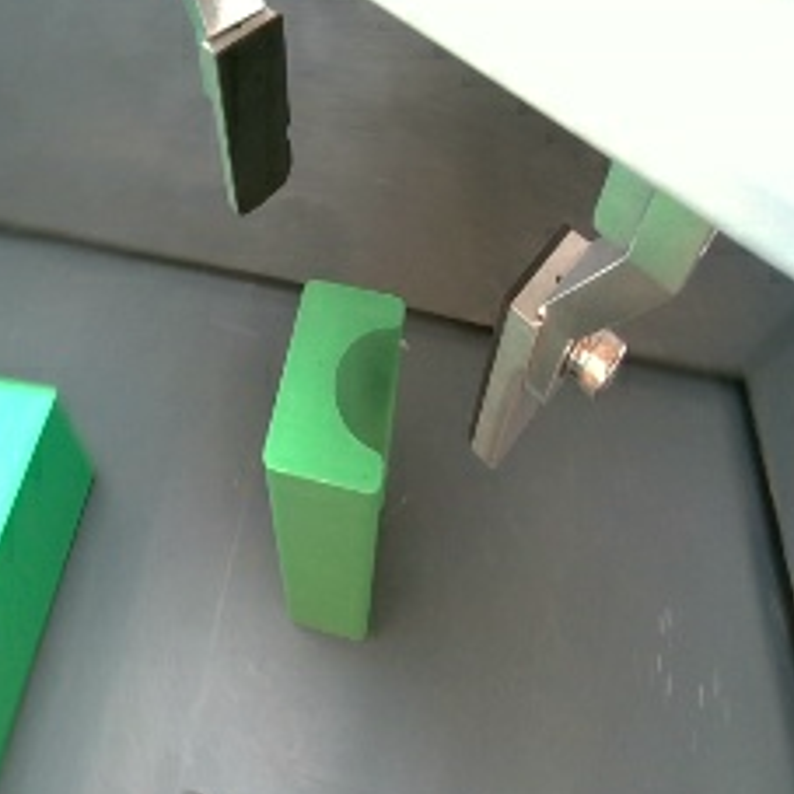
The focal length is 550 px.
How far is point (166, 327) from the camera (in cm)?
31.6
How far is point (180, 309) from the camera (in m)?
0.322
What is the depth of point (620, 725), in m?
0.222
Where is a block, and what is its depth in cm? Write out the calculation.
Pixel: (327, 452)
Edges: (267, 451), (385, 466)
Span in the image = √((385 − 267)² + (466 − 451)²) = 119 px
Physical span ≈ 3.5 cm
Distance from the camera = focal length × physical span ÷ span in the image = 550 × 3.5 ÷ 119 = 16.2 cm
